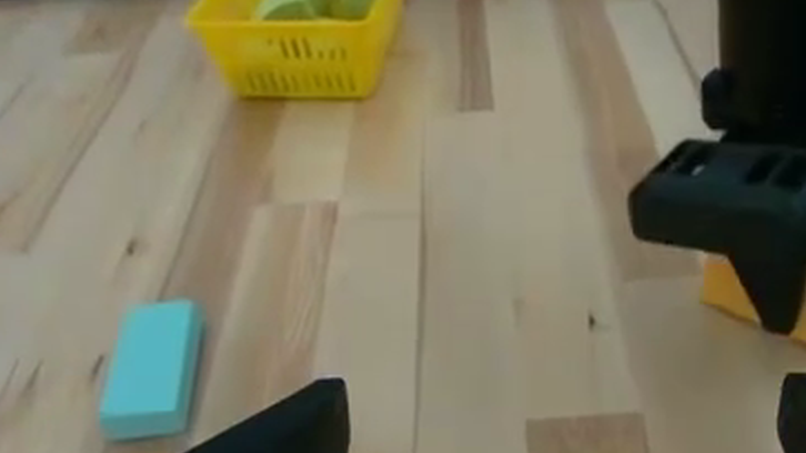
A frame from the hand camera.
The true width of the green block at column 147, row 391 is 3.3cm.
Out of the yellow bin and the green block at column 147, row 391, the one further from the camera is the yellow bin.
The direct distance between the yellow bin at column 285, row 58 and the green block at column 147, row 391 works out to 23.6cm.
